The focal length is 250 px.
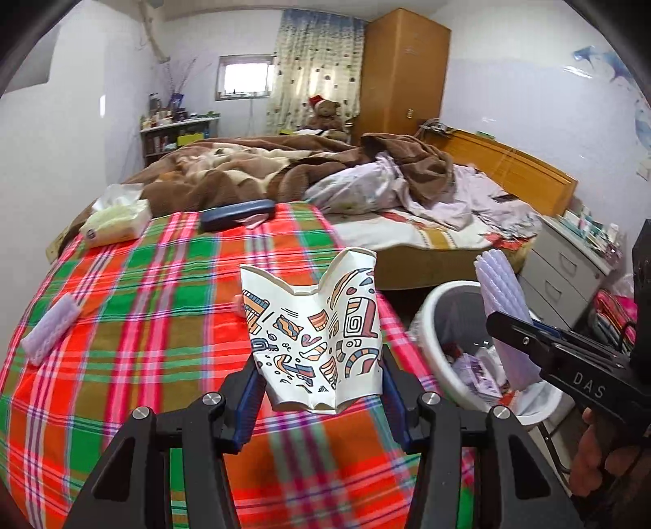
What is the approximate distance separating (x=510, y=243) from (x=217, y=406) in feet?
3.793

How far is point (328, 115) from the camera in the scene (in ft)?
7.067

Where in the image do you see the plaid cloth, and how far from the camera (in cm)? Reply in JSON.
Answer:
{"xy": [143, 326], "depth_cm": 22.6}

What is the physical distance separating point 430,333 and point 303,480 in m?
0.196

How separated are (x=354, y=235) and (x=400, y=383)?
0.625m

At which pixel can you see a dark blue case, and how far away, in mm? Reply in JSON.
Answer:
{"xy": [236, 214], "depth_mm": 407}

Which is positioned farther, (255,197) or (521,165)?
(521,165)

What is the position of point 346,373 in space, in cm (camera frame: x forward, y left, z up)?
(9.8, -1.0, -3.6)

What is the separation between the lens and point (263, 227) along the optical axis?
422mm

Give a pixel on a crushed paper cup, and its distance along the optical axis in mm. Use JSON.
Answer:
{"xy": [315, 334], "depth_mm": 116}

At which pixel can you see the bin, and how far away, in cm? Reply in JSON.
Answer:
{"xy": [431, 318], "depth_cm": 27.4}

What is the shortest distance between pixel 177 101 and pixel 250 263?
264.5 cm

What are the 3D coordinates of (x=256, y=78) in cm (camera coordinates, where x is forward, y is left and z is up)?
(187.6, 68.5, 215.6)

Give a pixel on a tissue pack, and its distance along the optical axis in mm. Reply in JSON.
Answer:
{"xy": [116, 220], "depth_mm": 329}

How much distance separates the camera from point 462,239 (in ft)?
2.567

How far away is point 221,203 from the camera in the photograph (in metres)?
0.563

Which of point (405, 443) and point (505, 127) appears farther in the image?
point (505, 127)

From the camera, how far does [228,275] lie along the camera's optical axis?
31.0 cm

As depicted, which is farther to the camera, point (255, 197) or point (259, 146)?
point (259, 146)

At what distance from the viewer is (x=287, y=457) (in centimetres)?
15.3

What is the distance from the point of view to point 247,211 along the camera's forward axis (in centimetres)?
41.6

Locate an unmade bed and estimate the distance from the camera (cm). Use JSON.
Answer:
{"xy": [407, 195], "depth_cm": 87.4}

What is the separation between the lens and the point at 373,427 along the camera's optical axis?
178 mm
